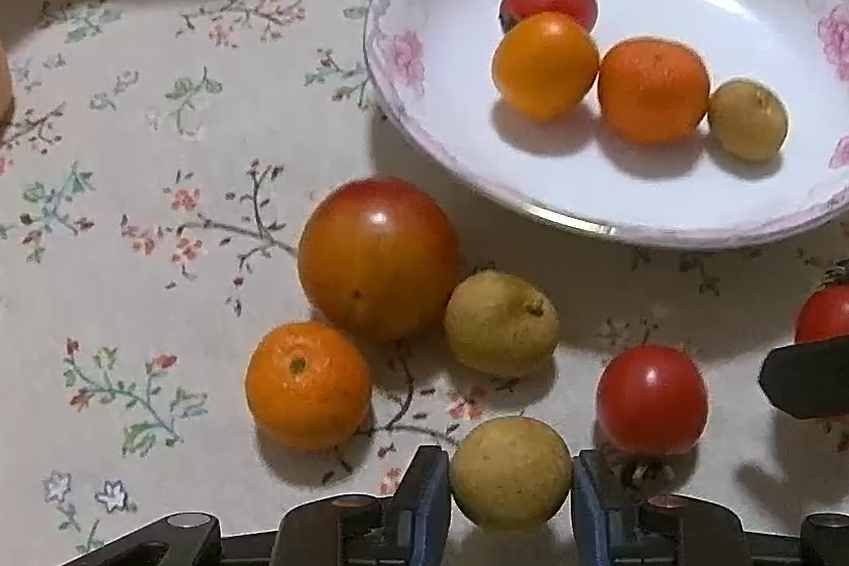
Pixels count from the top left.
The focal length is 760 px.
Estimate depth: the red tomato seen at column 650, row 399.
a) 0.324 m
b) 0.179 m
=> b)
how wide would u say the red tomato seen at column 650, row 399 is
a) 0.017 m
b) 0.045 m
c) 0.011 m
d) 0.028 m
=> d)
From where the camera stands, is the longan or the big tomato seen at column 378, row 260 closer?
a) the longan
b) the big tomato
=> a)
